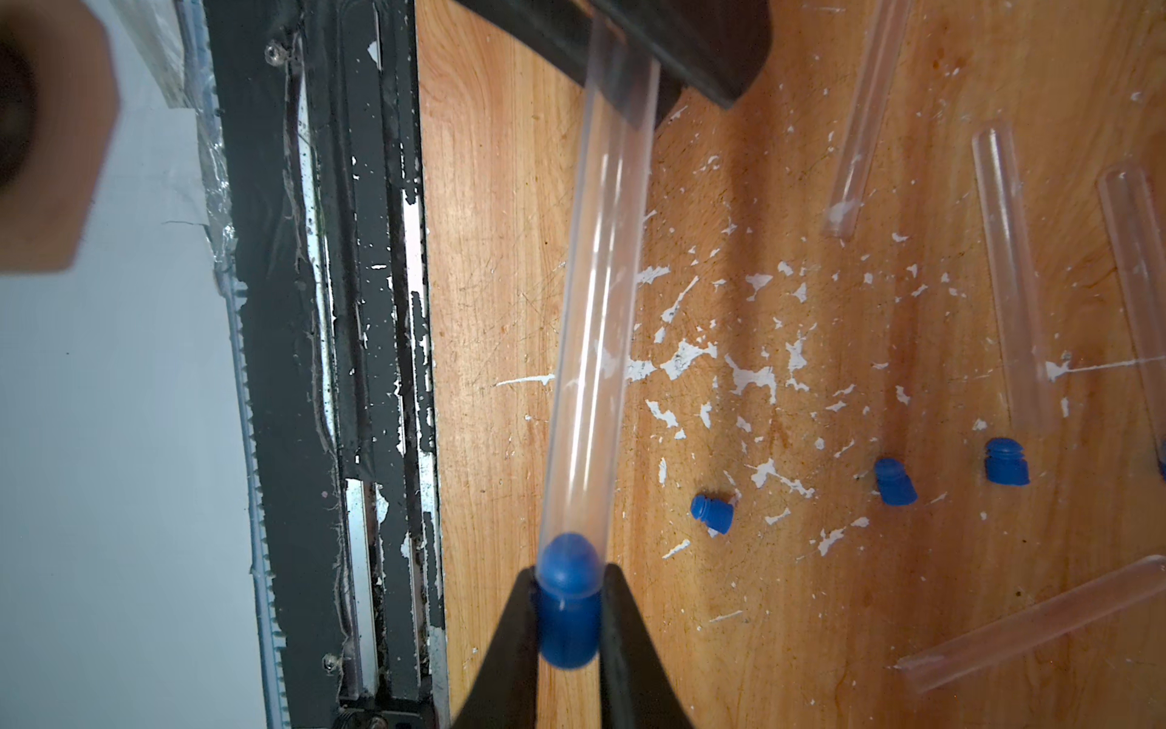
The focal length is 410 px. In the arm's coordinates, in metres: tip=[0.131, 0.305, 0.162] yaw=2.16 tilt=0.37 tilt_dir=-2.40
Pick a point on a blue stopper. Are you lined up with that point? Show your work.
Blue stopper: at (567, 622)
Spot straight below the gripper: (587, 421)
Offset right in the picture ≈ 0.000 m
Offset up in the picture ≈ 0.006 m (as if seen from straight overhead; perspective puts the point's pixel below the landing spot)
Picture right, in the arm's axes = (cos(yaw), sin(yaw)) = (cos(2.16), sin(2.16)) = (-0.556, 0.831)
Picture up, in the arm's axes = (-sin(yaw), cos(yaw)) = (-0.831, -0.556)
Move = offset right * picture right + offset up * picture up = 0.000 * (-0.556, 0.831) + 0.006 * (-0.831, -0.556) = (-0.005, -0.003) m
Goal = tip + move = (0.131, 0.305) + (-0.005, -0.003) = (0.126, 0.302) m
Distance to move = sqrt((-0.005)^2 + (-0.003)^2) = 0.006 m
Lined up (within 0.02 m)? 0.006 < 0.02, so yes
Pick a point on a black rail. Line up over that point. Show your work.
Black rail: at (354, 379)
Spot straight below the gripper: (587, 421)
Offset right in the picture ≈ -0.145 m
Offset up in the picture ≈ 0.021 m
Picture right, in the arm's axes = (cos(yaw), sin(yaw)) = (cos(2.16), sin(2.16)) = (-0.556, 0.831)
Picture up, in the arm's axes = (-sin(yaw), cos(yaw)) = (-0.831, -0.556)
Move = offset right * picture right + offset up * picture up = -0.145 * (-0.556, 0.831) + 0.021 * (-0.831, -0.556) = (0.063, -0.132) m
Goal = tip + move = (0.131, 0.305) + (0.063, -0.132) = (0.194, 0.173) m
Distance to move = sqrt(0.063^2 + (-0.132)^2) = 0.146 m
Lined up already (within 0.02 m)? 0.146 >= 0.02, so no
